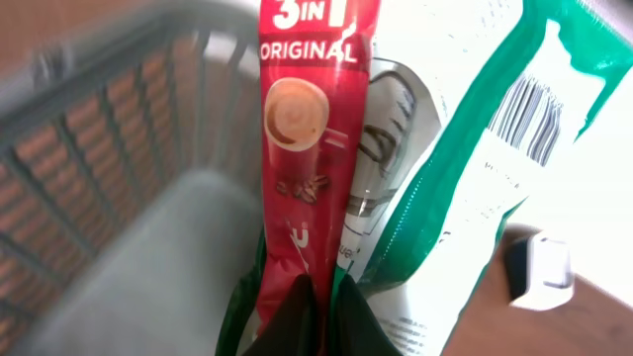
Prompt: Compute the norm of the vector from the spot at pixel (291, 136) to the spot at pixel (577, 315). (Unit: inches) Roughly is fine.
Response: about 31 inches

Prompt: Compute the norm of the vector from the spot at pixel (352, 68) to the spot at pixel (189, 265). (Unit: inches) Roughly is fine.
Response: about 14 inches

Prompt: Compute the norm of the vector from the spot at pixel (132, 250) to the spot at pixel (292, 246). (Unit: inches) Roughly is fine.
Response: about 14 inches

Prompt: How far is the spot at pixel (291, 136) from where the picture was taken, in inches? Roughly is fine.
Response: about 3 inches

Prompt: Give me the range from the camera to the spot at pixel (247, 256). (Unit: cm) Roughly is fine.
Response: about 42 centimetres

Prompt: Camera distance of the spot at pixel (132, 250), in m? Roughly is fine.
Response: about 0.38 metres

